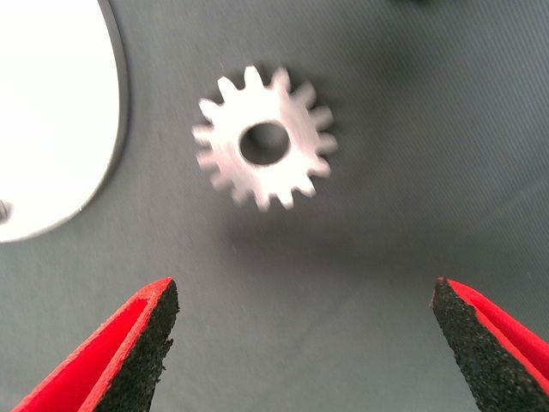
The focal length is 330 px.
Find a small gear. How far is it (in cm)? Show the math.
Location: (256, 105)
Edges: (254, 67), (273, 195)
Size in the image = sqrt((273 - 254)^2 + (195 - 67)^2) = 129 px
Real size ≈ 4.2 cm
Distance = focal length * real size / size in the image = 330 * 4.2 / 129 = 10.7 cm
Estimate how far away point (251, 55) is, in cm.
10.5
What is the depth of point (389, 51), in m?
0.10
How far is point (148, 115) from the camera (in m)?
0.11
